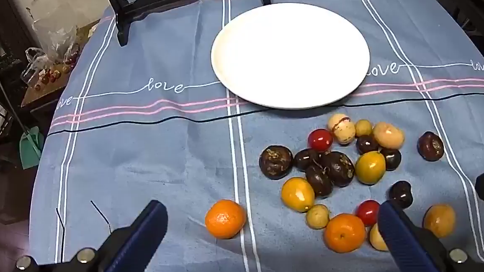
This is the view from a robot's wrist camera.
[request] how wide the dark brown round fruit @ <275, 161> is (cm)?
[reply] 4.2 cm.
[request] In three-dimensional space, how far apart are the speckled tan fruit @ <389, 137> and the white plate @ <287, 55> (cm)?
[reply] 22.0 cm.
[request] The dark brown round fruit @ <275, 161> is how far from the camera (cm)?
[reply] 31.3 cm.
